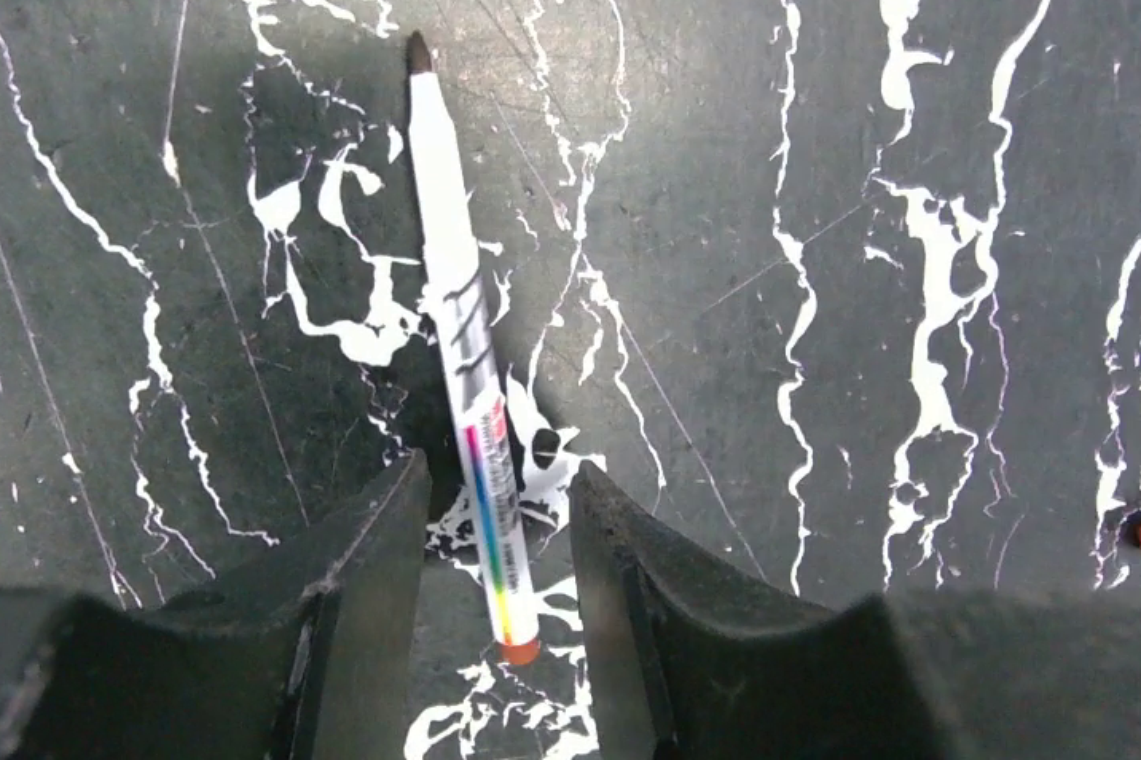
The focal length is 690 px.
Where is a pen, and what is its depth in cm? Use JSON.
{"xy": [442, 195], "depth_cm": 13.0}
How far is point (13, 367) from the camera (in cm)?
12.7
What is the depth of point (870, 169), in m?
0.145
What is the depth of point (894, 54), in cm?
13.8
